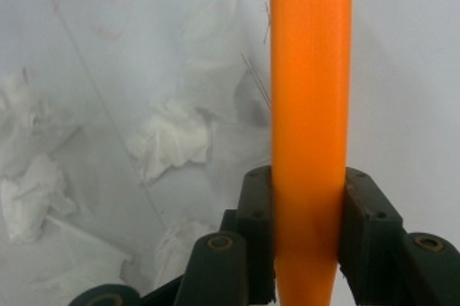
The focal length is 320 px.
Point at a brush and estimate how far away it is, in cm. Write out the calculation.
Pixel: (311, 110)
Opposite edges: (271, 175), (345, 175)
Size in pixels = 345 - 271 = 74 px
True size: about 2.1 cm
Depth = focal length * true size / size in pixels = 320 * 2.1 / 74 = 9.1 cm
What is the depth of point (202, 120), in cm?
19.0
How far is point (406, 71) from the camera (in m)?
0.208
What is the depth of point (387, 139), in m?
0.202
